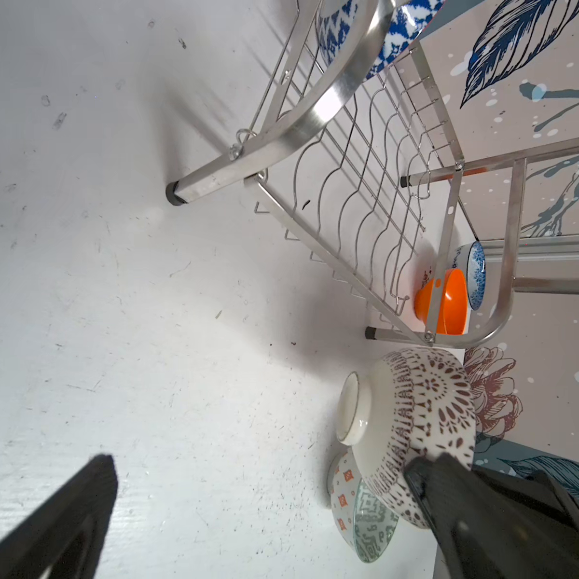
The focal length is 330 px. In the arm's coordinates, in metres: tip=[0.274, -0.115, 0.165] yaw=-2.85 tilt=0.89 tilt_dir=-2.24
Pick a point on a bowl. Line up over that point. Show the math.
Bowl: pixel (367, 515)
Going straight down, the gripper lands at: (89, 370)
Error right in the picture: about 0.293 m
Error up in the picture: about -0.211 m
Picture right, in the arm's axes = (cos(yaw), sin(yaw)) = (cos(-2.85), sin(-2.85)) = (-0.958, -0.287)
Picture up, in the arm's axes = (-sin(yaw), cos(yaw)) = (0.287, -0.958)
Move = error right * picture right + error up * picture up = 0.293 * (-0.958, -0.287) + (-0.211) * (0.287, -0.958) = (-0.341, 0.118) m
Target = tip + move = (0.274, -0.115) + (-0.341, 0.118) = (-0.067, 0.003) m
Distance to move = sqrt((-0.341)^2 + 0.118^2) = 0.361 m
Lined up already (within 0.02 m)? 0.361 >= 0.02, so no
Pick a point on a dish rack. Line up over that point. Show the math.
Dish rack: pixel (351, 163)
Going straight down, the gripper lands at: (89, 370)
Error right in the picture: about 0.281 m
Error up in the picture: about 0.183 m
Picture right, in the arm's axes = (cos(yaw), sin(yaw)) = (cos(-2.85), sin(-2.85)) = (-0.958, -0.287)
Picture up, in the arm's axes = (-sin(yaw), cos(yaw)) = (0.287, -0.958)
Move = error right * picture right + error up * picture up = 0.281 * (-0.958, -0.287) + 0.183 * (0.287, -0.958) = (-0.217, -0.256) m
Target = tip + move = (0.274, -0.115) + (-0.217, -0.256) = (0.057, -0.371) m
Distance to move = sqrt((-0.217)^2 + (-0.256)^2) = 0.336 m
Lined up already (within 0.02 m)? 0.336 >= 0.02, so no
